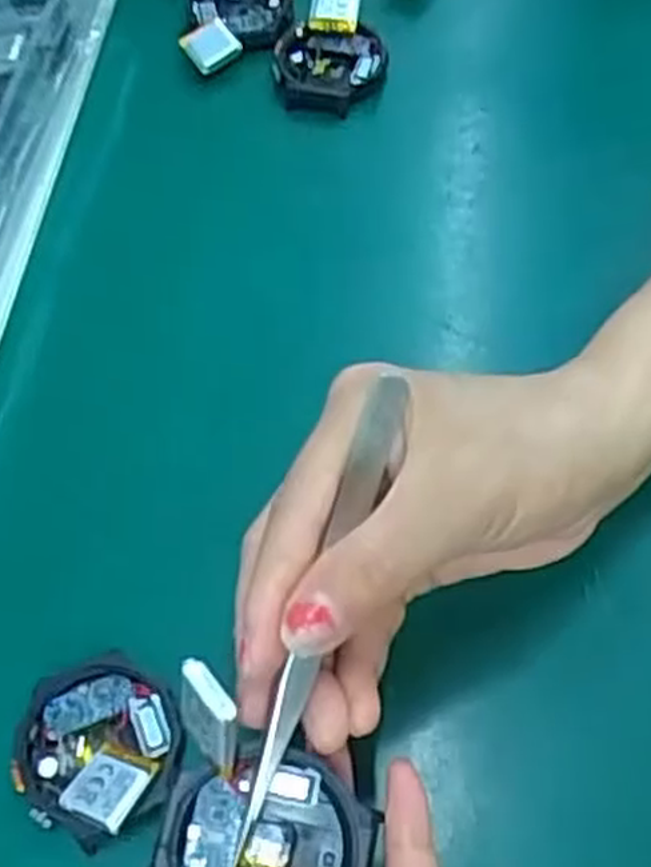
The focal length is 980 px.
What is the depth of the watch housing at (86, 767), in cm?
29.3
